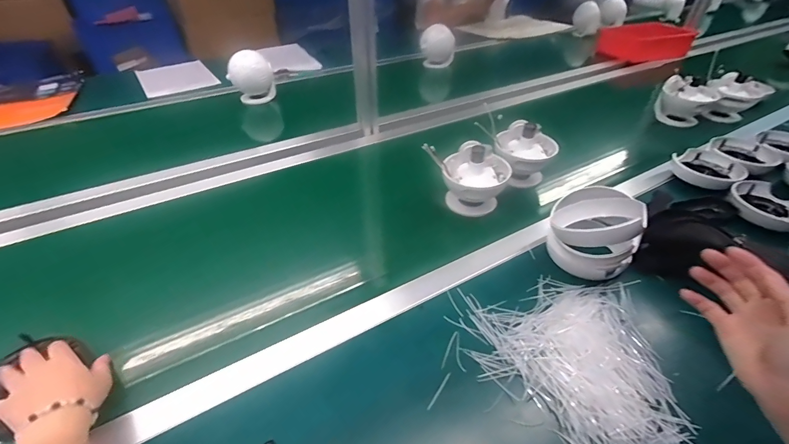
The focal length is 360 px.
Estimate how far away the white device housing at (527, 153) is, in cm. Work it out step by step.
Endpoints: (522, 119), (522, 188)
Physical span ≈ 13.8 cm
Span in the image = 188 - 119 = 69 px
Distance = focal length * physical span / span in the image = 360 * 13.8 / 69 = 72.0 cm
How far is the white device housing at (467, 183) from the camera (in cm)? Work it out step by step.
Endpoints: (423, 144), (494, 209)
Physical span ≈ 17.4 cm
Span in the image = sqrt((494 - 423)^2 + (209 - 144)^2) = 96 px
Distance = focal length * physical span / span in the image = 360 * 17.4 / 96 = 65.2 cm
